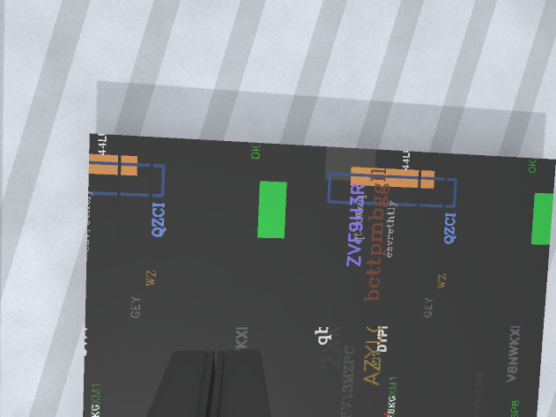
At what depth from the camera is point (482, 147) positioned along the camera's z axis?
0.208 meters

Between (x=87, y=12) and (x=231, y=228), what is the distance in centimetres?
9.3

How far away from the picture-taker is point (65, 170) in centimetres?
17.5

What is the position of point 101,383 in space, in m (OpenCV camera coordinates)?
(-0.062, 0.062, 0.171)

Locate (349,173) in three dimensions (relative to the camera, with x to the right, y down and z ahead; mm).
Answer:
(27, -13, 185)

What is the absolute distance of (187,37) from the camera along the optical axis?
181 millimetres

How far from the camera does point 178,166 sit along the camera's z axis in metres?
0.172

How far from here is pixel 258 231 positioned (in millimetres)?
179

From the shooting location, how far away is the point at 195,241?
17.5cm

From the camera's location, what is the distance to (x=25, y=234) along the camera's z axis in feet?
0.571

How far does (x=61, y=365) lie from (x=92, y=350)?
2.0cm

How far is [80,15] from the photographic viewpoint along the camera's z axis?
0.173 metres

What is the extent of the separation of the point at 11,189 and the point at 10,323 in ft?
0.160

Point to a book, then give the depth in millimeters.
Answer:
(319,276), 185 millimeters

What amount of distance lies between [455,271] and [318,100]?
8.6 cm
